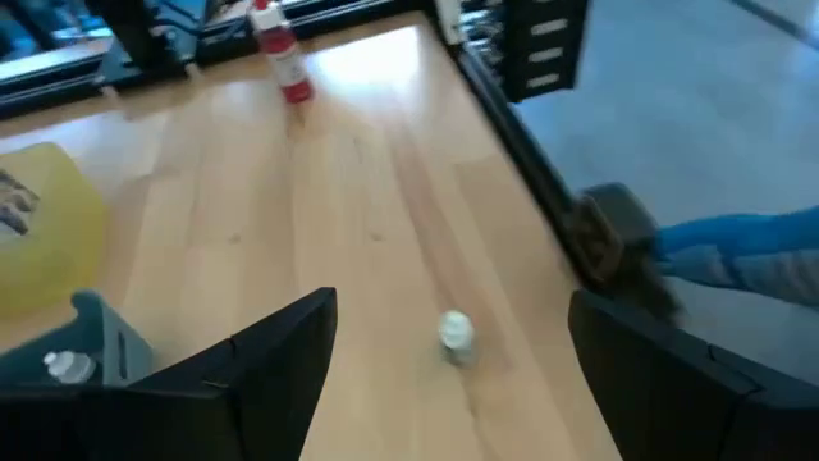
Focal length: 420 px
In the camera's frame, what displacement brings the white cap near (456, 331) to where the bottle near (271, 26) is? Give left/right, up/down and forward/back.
left by 16 cm, then up by 25 cm, then forward by 16 cm
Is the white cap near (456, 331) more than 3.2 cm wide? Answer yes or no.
no
